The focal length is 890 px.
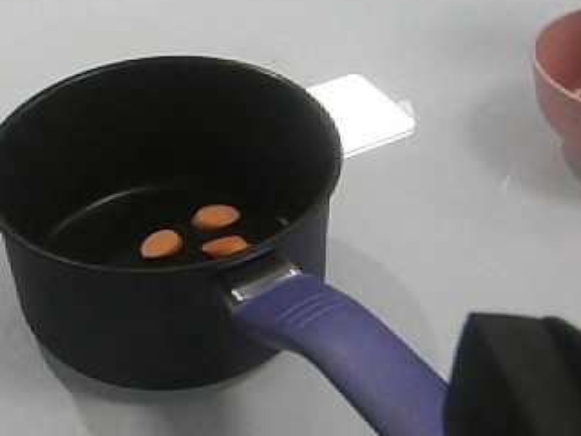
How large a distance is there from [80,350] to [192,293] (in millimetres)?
75

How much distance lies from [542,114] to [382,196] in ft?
0.44

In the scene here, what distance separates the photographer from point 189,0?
0.71 m

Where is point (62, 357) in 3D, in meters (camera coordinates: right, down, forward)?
(-0.108, 0.066, 0.416)

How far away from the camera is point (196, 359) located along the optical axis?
0.39 meters

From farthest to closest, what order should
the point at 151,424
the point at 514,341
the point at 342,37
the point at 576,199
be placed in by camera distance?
the point at 342,37
the point at 576,199
the point at 151,424
the point at 514,341

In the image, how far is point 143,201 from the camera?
50.8 cm

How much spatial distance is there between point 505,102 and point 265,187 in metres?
0.20

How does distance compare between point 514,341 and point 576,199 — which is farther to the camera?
point 576,199

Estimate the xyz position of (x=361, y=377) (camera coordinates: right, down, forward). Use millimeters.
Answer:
(22, 52, 297)

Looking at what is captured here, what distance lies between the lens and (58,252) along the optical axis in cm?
47.5

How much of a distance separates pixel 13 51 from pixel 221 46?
15.8 centimetres

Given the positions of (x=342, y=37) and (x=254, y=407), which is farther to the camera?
(x=342, y=37)

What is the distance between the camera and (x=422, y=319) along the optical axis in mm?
450

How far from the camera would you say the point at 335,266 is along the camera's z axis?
47.6 centimetres

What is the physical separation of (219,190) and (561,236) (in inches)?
7.35

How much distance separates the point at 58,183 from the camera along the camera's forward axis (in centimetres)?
47.7

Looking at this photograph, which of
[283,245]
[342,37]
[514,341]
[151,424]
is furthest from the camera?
[342,37]

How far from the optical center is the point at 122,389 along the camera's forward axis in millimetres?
413

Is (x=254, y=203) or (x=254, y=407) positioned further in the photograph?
(x=254, y=203)

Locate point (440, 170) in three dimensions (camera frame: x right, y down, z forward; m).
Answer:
(0.088, -0.028, 0.540)

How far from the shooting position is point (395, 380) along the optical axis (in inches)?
11.56

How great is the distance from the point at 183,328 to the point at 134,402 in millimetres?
56
